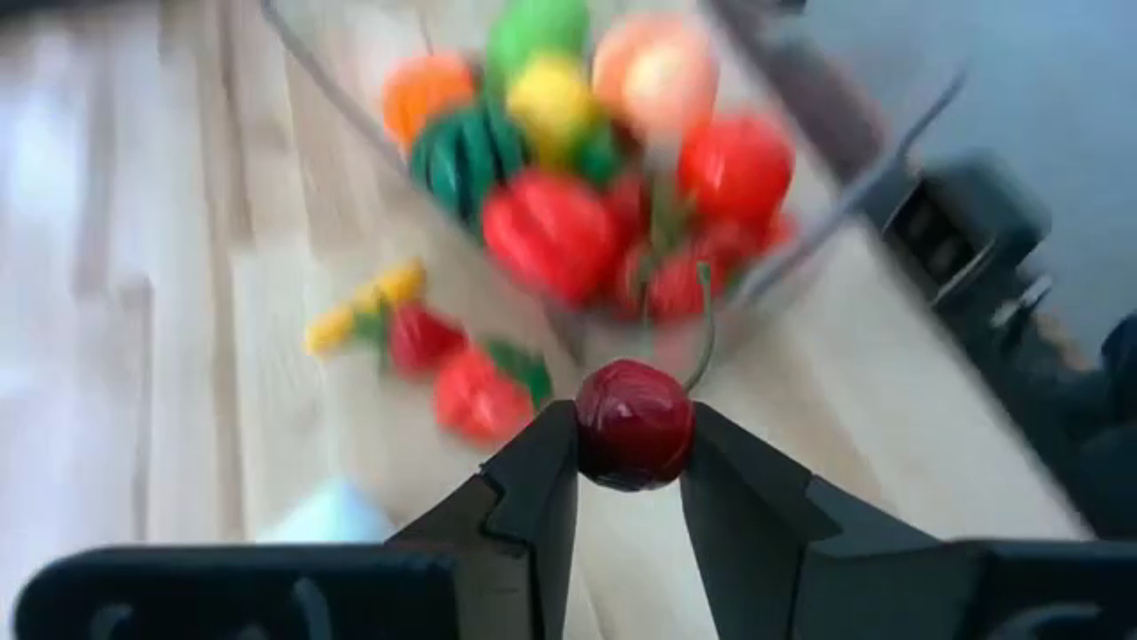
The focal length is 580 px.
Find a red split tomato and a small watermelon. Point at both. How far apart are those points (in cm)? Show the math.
Red split tomato: at (736, 153), depth ≈ 25.7 cm
Small watermelon: at (468, 152), depth ≈ 25.3 cm
Gap in the image plane ≈ 11.9 cm
Depth gap = 25.7 − 25.3 = 0.4 cm
Straight-line distance = √(gap in the image plane² + depth gap²) = √(11.9² + 0.4²) = 11.9 cm
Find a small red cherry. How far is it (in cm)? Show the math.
Position in the image: (633, 402)
Edge pixels: (635, 361), (635, 489)
Span in pixels = 489 − 361 = 128 px
True span ≈ 2.2 cm
Distance = focal length × true span ÷ span in pixels = 580 × 2.2 ÷ 128 = 10.0 cm
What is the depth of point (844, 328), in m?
0.261
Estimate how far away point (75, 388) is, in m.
0.280
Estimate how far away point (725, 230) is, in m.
0.255
